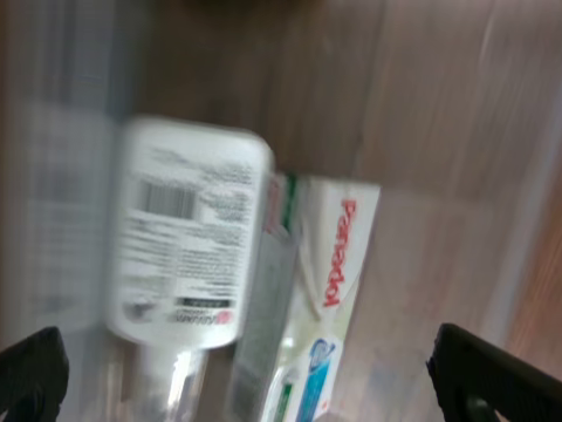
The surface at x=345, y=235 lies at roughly 164mm from the camera.
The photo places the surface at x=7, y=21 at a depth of 154mm.
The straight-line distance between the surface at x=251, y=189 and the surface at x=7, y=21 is 128mm.
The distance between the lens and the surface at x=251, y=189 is 159mm.
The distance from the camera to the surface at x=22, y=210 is 171mm.
